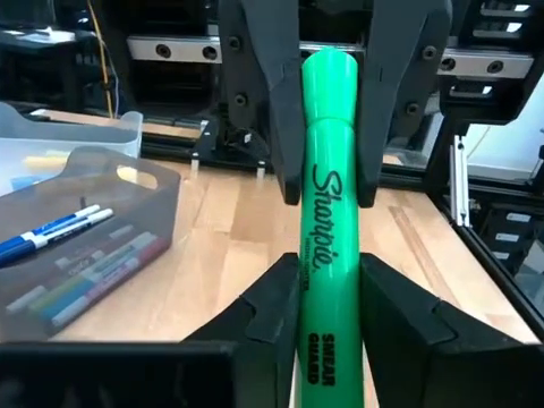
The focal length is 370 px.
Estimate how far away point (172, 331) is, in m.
0.308
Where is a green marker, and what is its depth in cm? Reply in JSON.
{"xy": [329, 346], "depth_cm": 9.0}
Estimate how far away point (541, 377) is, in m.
0.037
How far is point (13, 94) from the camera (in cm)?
235.1
